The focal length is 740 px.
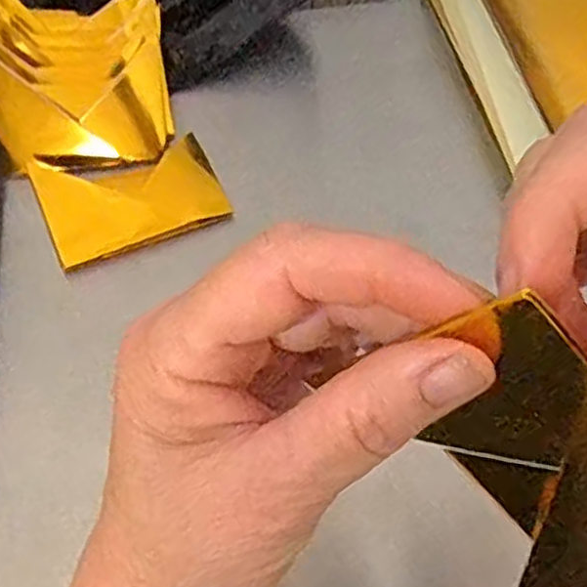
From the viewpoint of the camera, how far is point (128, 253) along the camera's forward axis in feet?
1.370

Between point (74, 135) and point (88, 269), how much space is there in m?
0.081

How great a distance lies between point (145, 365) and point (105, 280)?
0.254 metres

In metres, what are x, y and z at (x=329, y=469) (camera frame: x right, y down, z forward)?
(0.008, 0.039, 0.164)

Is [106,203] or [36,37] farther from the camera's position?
[36,37]

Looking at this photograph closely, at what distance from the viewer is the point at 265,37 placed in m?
0.526

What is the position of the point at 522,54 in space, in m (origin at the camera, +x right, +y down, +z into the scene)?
(0.131, -0.137, 0.433)

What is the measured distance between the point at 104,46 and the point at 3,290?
17.0 cm

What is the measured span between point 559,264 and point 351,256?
0.143ft

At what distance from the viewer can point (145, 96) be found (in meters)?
0.458

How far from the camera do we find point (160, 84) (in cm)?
45.3

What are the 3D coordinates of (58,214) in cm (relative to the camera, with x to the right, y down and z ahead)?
(-13.2, -4.4, 41.6)

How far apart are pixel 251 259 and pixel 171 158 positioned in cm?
28.9

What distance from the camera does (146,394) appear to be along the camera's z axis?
0.569 ft

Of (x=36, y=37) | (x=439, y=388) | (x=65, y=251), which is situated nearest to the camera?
(x=439, y=388)

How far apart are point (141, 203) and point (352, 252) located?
28.3 cm

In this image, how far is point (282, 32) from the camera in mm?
524

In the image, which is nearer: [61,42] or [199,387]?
[199,387]

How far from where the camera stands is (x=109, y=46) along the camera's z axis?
0.474m

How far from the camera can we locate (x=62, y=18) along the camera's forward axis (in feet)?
1.572

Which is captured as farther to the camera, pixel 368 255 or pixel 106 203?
pixel 106 203

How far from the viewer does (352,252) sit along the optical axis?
16.1cm

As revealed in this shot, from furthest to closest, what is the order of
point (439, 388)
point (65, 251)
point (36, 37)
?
point (36, 37), point (65, 251), point (439, 388)
